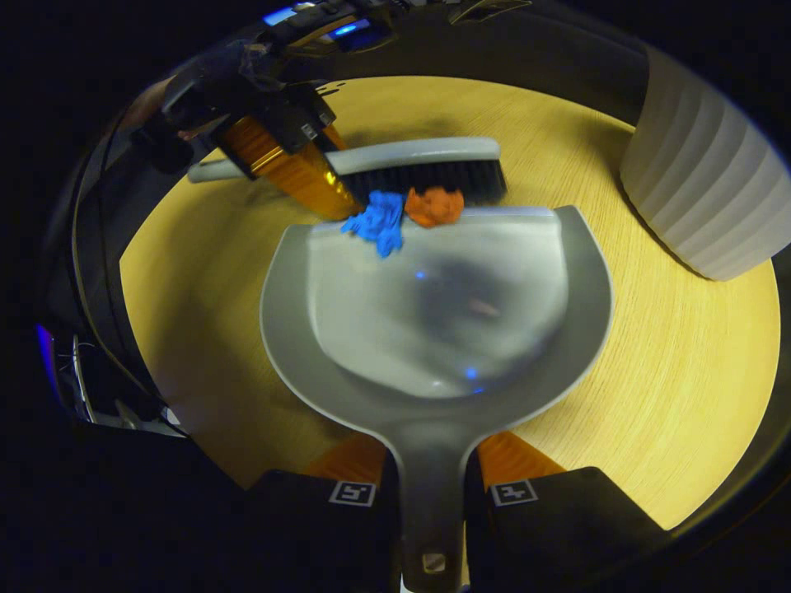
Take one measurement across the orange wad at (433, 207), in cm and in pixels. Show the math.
True size ≈ 3.8 cm
Opposite edges: (404, 207), (464, 207)
Size in the image = 464 - 404 = 60 px
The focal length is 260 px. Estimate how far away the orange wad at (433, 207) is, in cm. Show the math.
Distance from the camera = focal length * true size / size in the image = 260 * 3.8 / 60 = 16.5 cm
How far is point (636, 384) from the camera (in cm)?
12.7
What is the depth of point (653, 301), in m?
0.144
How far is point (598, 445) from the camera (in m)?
0.118
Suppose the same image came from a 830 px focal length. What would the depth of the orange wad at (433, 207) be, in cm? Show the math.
Distance from the camera = focal length * true size / size in the image = 830 * 3.8 / 60 = 52.6 cm
